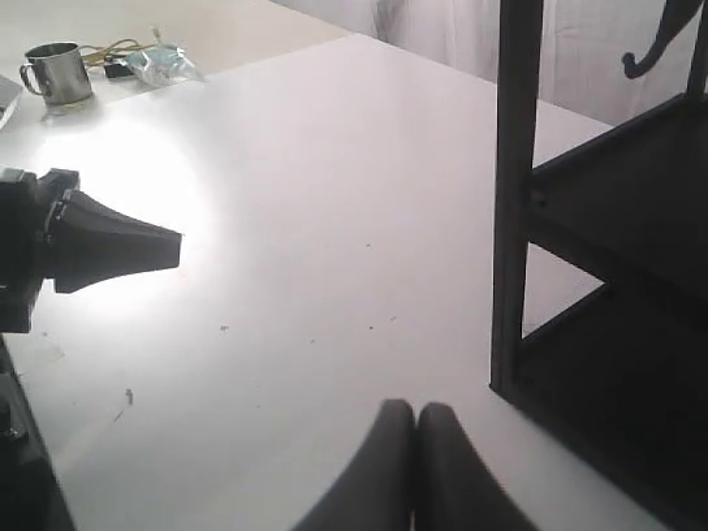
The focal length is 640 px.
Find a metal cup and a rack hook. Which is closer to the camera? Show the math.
Metal cup: at (56, 72), depth ≈ 106.2 cm
Rack hook: at (672, 22), depth ≈ 27.8 cm
Comparison: 27.8 < 106.2
Closer: rack hook
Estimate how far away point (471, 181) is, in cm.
79.6
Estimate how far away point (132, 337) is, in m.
0.605
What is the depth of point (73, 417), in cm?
53.0
